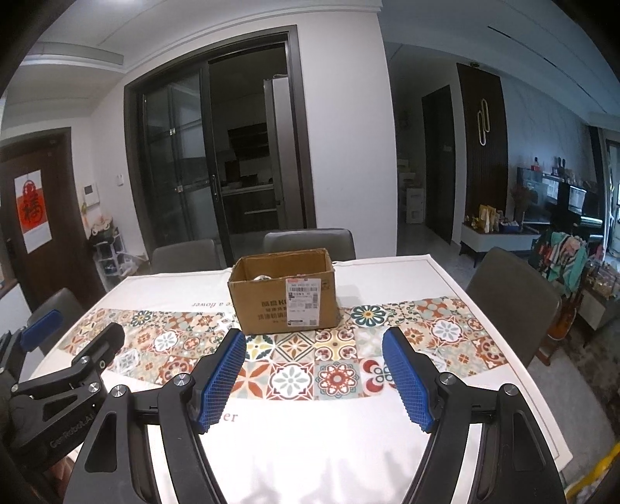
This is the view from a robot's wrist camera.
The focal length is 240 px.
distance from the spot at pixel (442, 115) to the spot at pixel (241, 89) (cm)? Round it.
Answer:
Somewhere around 283 cm.
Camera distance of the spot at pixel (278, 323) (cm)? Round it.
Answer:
Close to 54 cm.
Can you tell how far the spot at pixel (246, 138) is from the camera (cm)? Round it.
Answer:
323 cm, roughly.
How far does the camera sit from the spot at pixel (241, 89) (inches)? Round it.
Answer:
I'd estimate 106 in.
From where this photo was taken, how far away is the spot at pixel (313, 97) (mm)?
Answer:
It's 1279 mm away.
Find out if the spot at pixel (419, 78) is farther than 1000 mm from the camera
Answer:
Yes.
